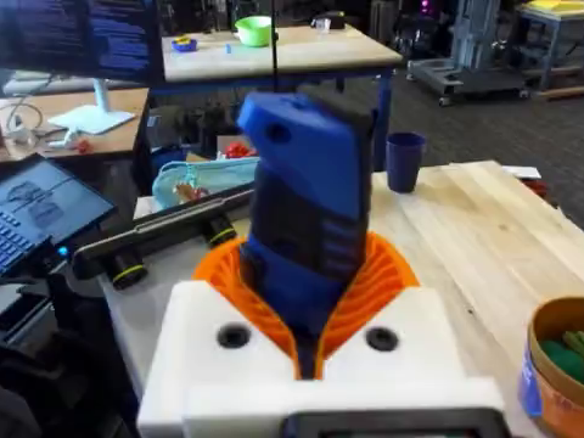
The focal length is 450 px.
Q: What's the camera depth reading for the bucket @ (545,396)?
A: 43.5 cm
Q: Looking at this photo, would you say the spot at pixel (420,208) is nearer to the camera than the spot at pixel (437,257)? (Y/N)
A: N
